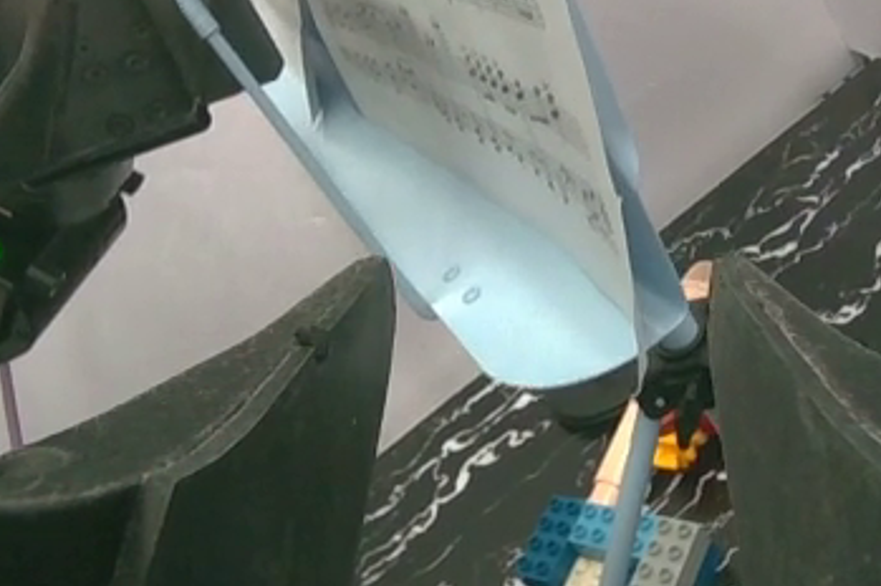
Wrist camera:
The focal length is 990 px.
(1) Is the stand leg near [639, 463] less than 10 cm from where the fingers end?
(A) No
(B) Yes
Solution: A
